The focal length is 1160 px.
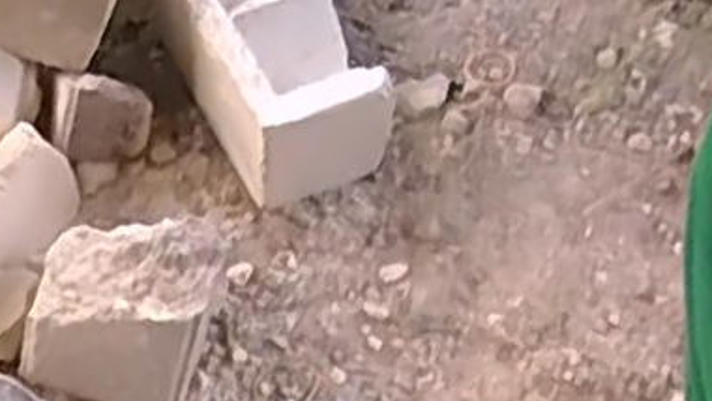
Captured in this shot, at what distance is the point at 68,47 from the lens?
805 mm

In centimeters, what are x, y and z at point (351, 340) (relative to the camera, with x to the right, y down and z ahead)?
(-0.3, 9.4, 77.3)

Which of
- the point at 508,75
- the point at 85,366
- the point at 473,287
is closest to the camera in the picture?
the point at 85,366

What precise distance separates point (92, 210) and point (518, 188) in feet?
1.000

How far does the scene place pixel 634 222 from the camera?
81.8 cm

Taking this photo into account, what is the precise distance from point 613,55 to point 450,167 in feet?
0.509

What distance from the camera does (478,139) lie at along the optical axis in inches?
33.38

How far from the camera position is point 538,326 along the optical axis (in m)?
0.773

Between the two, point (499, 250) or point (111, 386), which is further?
point (499, 250)

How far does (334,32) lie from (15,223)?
0.260 m

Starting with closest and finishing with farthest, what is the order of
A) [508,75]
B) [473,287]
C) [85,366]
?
[85,366] < [473,287] < [508,75]

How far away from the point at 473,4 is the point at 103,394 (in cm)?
42.5

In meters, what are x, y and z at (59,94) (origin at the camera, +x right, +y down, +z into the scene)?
(-0.208, -0.074, 0.804)

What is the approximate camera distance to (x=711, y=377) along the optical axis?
0.383 metres

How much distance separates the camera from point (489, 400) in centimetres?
74.7

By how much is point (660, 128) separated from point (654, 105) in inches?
0.92

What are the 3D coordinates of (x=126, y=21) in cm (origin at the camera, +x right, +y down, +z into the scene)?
(-18.5, -14.4, 93.0)

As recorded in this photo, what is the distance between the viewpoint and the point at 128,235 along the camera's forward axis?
0.698 meters

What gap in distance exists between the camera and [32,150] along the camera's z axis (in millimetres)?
743

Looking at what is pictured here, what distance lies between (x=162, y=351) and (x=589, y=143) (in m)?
0.352

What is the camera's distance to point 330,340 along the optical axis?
0.770 meters

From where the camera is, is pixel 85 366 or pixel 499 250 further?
pixel 499 250

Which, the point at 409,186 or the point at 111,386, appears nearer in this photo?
the point at 111,386
